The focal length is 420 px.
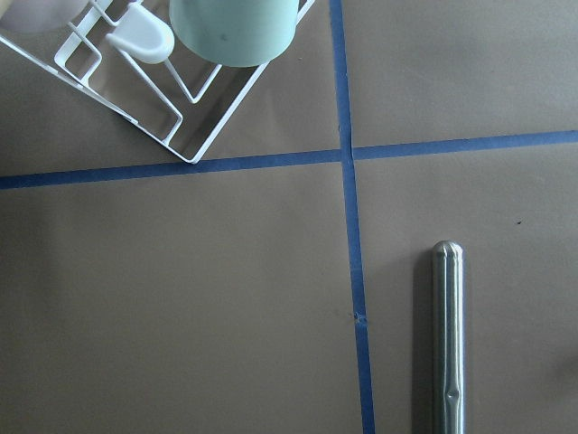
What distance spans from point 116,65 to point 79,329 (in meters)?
0.208

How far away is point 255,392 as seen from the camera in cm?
33.8

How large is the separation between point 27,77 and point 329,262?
0.276m

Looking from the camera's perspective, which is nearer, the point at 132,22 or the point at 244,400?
the point at 132,22

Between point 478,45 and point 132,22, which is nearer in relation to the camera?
point 132,22

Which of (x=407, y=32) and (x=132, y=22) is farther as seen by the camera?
(x=407, y=32)

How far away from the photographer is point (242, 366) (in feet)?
1.104

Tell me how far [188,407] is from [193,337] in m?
0.056

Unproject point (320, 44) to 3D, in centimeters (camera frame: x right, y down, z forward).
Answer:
(2.4, -13.7, 33.0)

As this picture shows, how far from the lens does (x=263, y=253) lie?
33.4 centimetres

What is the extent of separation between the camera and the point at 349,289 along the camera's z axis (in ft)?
1.107

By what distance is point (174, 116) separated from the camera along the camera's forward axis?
1.074 feet

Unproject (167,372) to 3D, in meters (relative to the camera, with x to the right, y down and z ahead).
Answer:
(-0.097, 0.122, 0.335)

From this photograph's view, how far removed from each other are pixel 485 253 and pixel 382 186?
10.0cm

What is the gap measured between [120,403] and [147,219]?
149 millimetres

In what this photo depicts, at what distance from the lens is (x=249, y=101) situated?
330 mm

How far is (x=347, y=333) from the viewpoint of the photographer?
0.338 m

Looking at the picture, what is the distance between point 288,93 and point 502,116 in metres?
0.173

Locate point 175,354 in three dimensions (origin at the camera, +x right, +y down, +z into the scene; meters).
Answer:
(-0.091, 0.108, 0.335)

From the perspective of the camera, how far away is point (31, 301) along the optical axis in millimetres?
330

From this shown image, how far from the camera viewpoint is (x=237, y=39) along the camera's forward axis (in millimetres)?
222
